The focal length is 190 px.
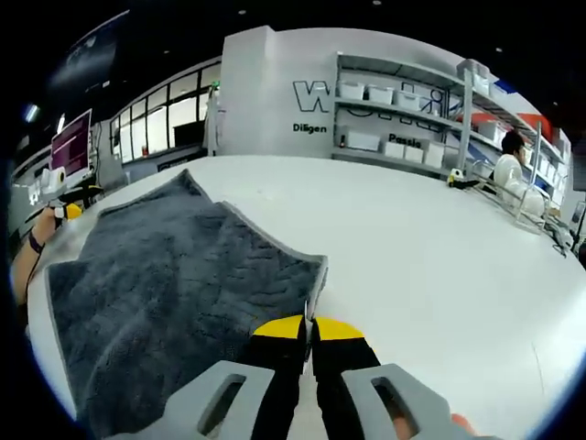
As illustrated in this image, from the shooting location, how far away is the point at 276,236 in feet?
0.906

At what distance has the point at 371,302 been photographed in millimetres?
175

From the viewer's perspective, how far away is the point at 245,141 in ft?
8.174

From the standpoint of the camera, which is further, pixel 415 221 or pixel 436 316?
pixel 415 221

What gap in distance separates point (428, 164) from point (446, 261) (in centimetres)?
227.1

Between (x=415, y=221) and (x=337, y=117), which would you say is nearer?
(x=415, y=221)

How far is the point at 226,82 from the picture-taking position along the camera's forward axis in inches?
80.51

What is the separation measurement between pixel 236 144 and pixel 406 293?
289.2 centimetres

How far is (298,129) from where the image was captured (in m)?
2.438

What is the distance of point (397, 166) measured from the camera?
2270mm

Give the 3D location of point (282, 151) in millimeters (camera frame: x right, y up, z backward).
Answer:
(-321, 1113, -2625)

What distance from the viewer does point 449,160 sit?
6.313 ft

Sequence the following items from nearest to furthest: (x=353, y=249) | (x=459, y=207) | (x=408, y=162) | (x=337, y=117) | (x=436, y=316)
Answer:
(x=436, y=316) → (x=353, y=249) → (x=459, y=207) → (x=408, y=162) → (x=337, y=117)

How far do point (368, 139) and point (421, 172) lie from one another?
2.995 feet

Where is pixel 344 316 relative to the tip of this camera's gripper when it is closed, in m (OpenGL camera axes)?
(0.025, -0.025, -0.033)

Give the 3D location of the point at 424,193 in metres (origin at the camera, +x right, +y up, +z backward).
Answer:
(0.393, 0.114, -0.538)

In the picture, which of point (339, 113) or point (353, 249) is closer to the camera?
point (353, 249)

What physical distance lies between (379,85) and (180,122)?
3.958 metres

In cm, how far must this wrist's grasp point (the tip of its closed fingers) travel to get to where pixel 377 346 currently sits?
6.6

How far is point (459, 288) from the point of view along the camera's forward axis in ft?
0.591

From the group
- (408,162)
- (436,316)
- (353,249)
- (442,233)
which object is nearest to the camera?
(436,316)

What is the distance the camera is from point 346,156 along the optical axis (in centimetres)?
239.4

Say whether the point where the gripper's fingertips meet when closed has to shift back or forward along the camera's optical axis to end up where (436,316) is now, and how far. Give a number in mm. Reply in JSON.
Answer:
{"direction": "forward", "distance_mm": 23}

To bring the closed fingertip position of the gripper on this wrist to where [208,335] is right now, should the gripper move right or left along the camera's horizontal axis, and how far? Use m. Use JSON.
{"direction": "left", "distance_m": 0.076}

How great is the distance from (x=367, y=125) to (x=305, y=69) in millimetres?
1183

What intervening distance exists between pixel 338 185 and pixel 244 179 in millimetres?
282

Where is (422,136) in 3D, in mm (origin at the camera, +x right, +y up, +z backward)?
(1618, 1269, -2061)
